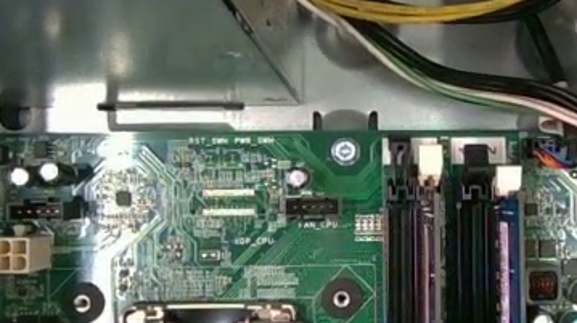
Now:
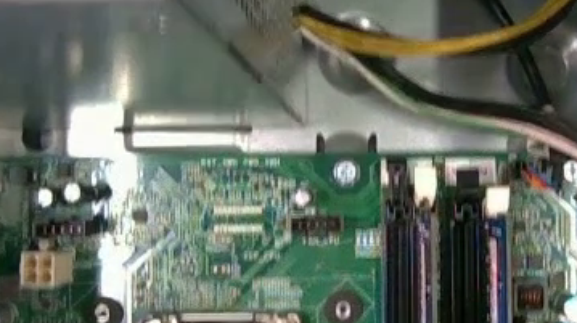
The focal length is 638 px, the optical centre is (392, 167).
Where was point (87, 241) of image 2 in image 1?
[66, 225]
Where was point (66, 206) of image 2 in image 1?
[44, 187]
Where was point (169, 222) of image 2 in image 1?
[155, 205]
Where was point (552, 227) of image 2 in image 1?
[566, 210]
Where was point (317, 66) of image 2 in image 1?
[314, 39]
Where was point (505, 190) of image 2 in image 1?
[516, 169]
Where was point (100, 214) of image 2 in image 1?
[80, 196]
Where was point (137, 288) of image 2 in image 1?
[120, 276]
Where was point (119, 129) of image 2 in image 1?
[102, 106]
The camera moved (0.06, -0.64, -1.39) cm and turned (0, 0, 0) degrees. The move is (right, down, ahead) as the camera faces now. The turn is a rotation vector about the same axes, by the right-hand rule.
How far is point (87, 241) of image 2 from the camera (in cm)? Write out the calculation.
Match in image 1: (66, 225)
Lens distortion: small
Without the rotation = (66, 225) rotated by (0, 0, 0) degrees = (66, 225)
Parallax in x = 66 − 87 = -21 px
Pixels from centre = 66 − 392 = -326 px
Depth = (focal length × move right − pixels from centre × move ahead) / parallax = (638 × 0.06 − (-326) × (-1.39)) / (-21) = (38.28 − 453.14) / (-21) = -414.86 / (-21) = 19.8 cm
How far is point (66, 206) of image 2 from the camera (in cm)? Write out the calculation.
Match in image 1: (44, 187)
Lens distortion: small
Without the rotation = (44, 187) rotated by (0, 0, 0) degrees = (44, 187)
Parallax in x = 44 − 66 = -22 px
Pixels from centre = 44 − 392 = -348 px
Depth = (focal length × move right − pixels from centre × move ahead) / parallax = (638 × 0.06 − (-348) × (-1.39)) / (-22) = (38.28 − 483.72) / (-22) = -445.44 / (-22) = 20.2 cm
